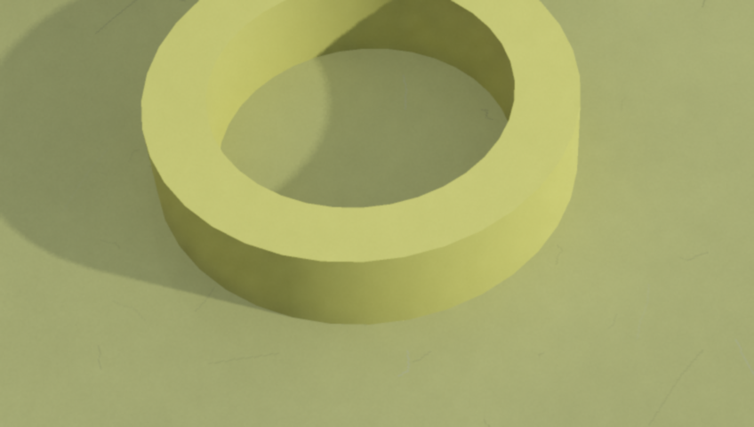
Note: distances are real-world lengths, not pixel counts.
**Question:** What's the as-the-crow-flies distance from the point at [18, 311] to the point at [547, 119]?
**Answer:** 13.5 cm

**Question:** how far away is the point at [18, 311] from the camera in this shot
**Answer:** 41.4 cm

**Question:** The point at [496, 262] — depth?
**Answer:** 40.4 cm

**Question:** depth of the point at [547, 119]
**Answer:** 41.2 cm

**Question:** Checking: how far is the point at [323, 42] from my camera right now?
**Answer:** 46.0 cm

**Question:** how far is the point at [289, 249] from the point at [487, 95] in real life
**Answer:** 8.7 cm

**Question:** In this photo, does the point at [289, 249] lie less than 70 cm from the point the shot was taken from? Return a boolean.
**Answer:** True

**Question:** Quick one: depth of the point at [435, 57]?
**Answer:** 46.0 cm

